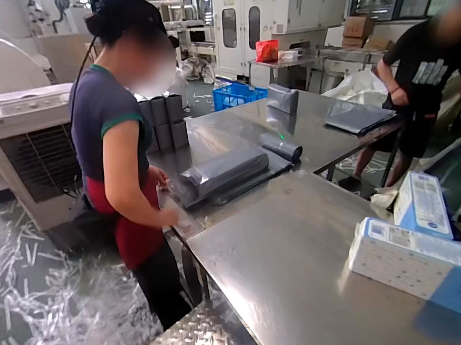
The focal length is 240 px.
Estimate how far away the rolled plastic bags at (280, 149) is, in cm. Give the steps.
Opposite edges: (258, 138), (300, 156)
True size ~ 27.0 cm
Size in the image = sqrt((300 - 258)**2 + (156 - 138)**2) = 46 px
Depth = focal length * true size / size in the image = 240 * 27.0 / 46 = 140.9 cm
